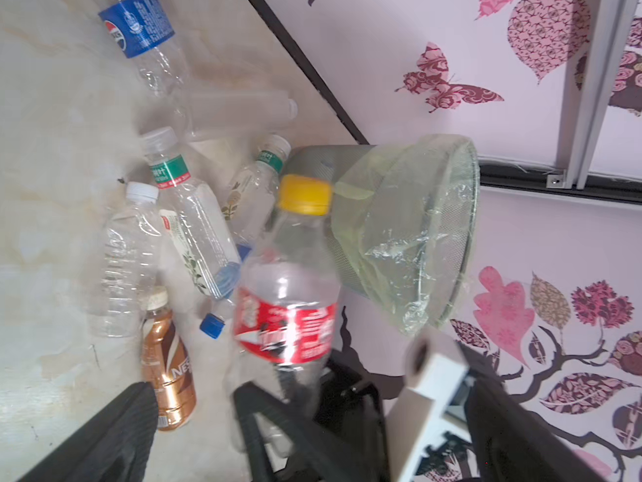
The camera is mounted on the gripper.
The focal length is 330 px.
1. fingers to the brown Nescafe bottle seen at (164, 359) how far
(in millimetres) Tell me briefly.
I estimate 372 millimeters.
2. depth of the yellow cap seen at (305, 195)
(in millimetres) Tell me briefly.
Roughly 184 millimeters.
3. How far do the fingertips need to slide left or right to match up with the red-labelled Coke bottle seen at (289, 286) (millimetres)? Tell me briefly.
That's 9 millimeters to the left.
4. What's the depth of the red-labelled Coke bottle seen at (289, 286) in this frame (millimetres)? Tell me briefly.
Looks like 177 millimeters.
5. How far vertically does the yellow cap seen at (305, 195) sit from the gripper's forward line, in the gripper's own frame (millimetres)? Tell me briefly.
14 millimeters up in the wrist view.
